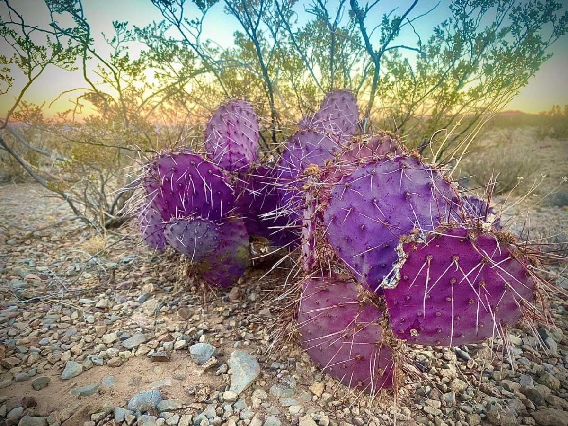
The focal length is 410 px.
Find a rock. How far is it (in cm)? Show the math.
Position in the image: (242, 371)
Opposite edges: (238, 394), (245, 352)
Size in pixels = √((245 − 238)² + (394 − 352)²) = 43 px
Physical size ≈ 5.0 cm
Depth = focal length × physical size / size in pixels = 410 × 5.0 / 43 = 47.7 cm
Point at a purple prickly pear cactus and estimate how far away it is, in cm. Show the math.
Position in the image: (457, 287)
Opposite edges: (387, 303), (529, 270)
Size in pixels = √((529 − 387)² + (303 − 270)²) = 146 px
Physical size ≈ 13.6 cm
Depth = focal length × physical size / size in pixels = 410 × 13.6 / 146 = 38.2 cm
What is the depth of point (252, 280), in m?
0.711
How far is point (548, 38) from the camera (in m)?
0.616
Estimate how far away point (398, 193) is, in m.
0.428
